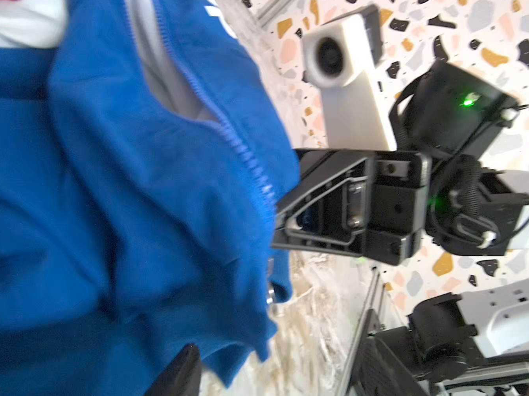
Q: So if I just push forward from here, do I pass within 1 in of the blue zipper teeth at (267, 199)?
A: no
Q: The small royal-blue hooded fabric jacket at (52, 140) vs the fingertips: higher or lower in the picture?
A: higher
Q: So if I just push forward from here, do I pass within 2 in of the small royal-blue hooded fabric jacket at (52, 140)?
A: no
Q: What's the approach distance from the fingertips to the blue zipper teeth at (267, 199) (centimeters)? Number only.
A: 4
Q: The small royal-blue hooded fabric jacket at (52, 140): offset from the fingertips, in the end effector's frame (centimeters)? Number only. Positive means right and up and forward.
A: [-9, 6, 5]
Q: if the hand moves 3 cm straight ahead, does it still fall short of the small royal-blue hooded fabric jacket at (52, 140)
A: yes
